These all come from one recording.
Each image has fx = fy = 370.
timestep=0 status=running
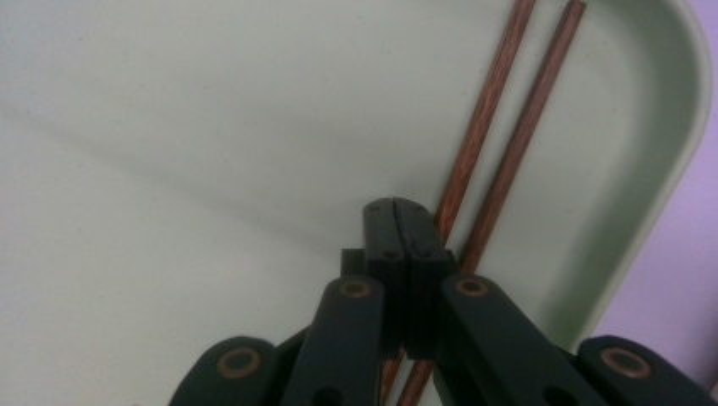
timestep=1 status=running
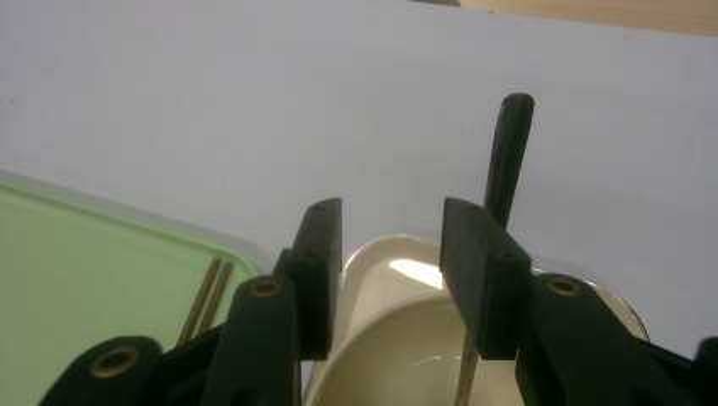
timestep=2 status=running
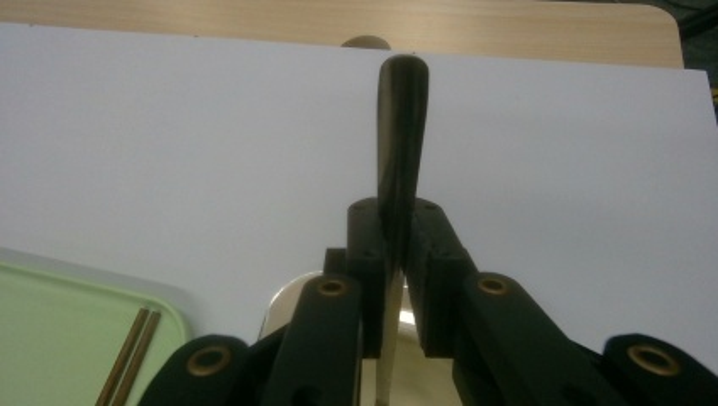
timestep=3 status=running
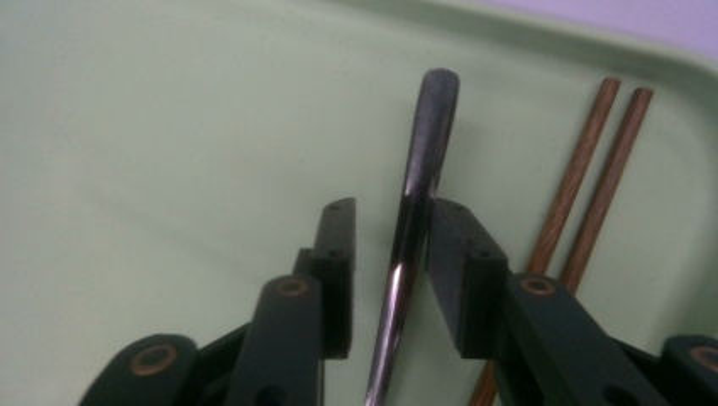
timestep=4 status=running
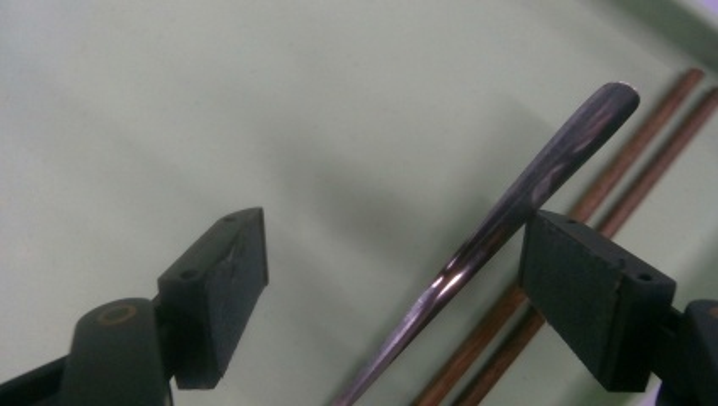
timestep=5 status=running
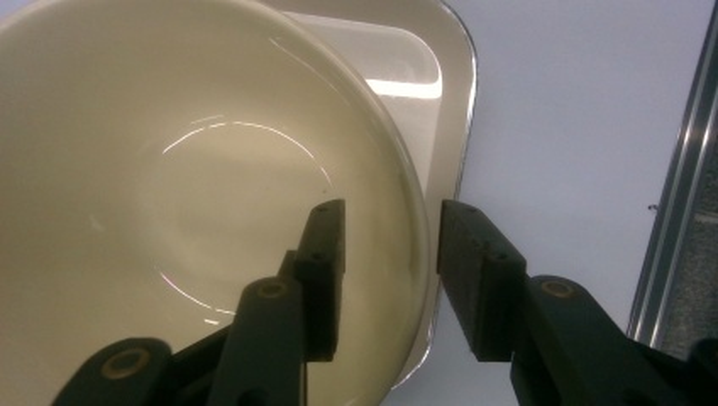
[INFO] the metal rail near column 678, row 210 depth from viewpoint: 15.1 centimeters.
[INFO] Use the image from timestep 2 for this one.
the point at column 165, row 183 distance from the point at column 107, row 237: 5.2 centimeters.
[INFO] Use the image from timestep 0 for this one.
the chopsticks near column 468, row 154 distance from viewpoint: 9.9 centimeters.
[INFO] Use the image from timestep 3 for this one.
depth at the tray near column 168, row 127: 14.3 centimeters.
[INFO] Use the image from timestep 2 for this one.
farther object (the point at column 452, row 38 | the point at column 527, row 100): The point at column 452, row 38.
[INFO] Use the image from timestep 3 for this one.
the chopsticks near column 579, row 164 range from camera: 10.1 centimeters.
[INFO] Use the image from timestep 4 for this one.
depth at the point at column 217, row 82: 11.8 centimeters.
